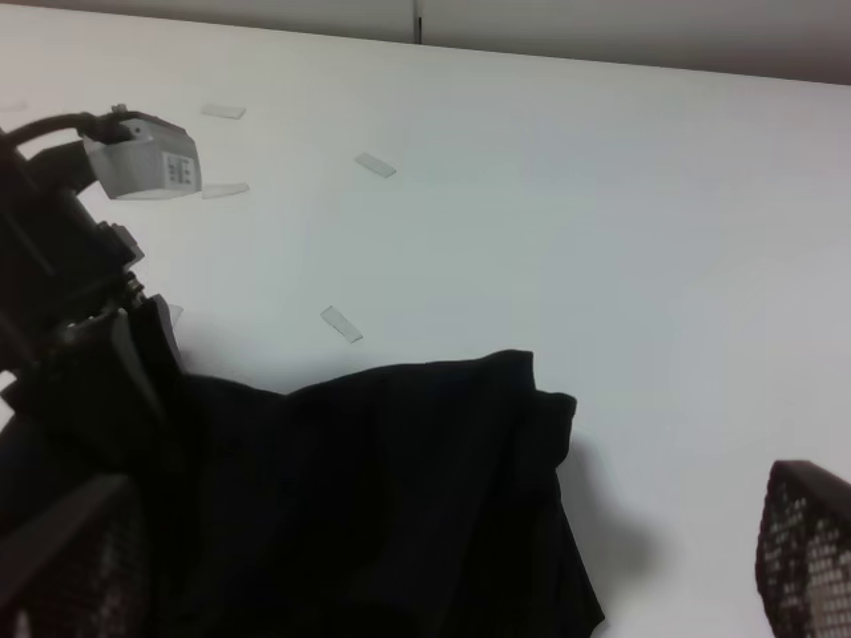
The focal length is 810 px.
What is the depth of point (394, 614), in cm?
34.4
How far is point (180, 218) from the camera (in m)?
0.542
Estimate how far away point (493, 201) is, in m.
0.564
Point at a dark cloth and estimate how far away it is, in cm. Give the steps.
Pixel: (382, 501)
Opposite edges: (201, 494), (559, 494)
Span in the image = 559 − 201 = 358 px
Physical span ≈ 16.7 cm
Distance from the camera = focal length × physical span / span in the image = 810 × 16.7 / 358 = 37.8 cm
